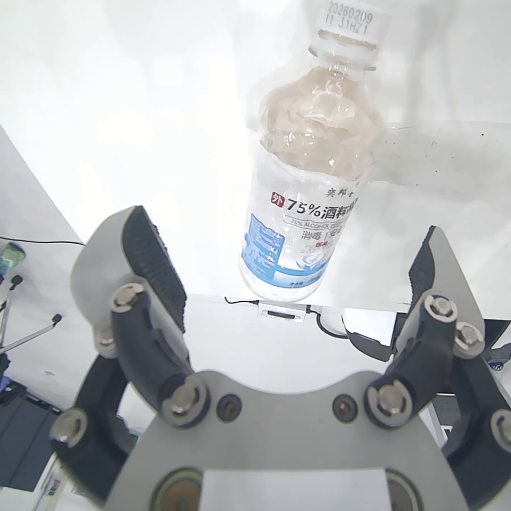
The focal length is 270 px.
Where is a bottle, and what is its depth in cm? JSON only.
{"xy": [321, 128], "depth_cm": 11.9}
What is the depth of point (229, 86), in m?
0.163
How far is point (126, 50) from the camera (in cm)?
15.6
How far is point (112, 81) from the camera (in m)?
0.170
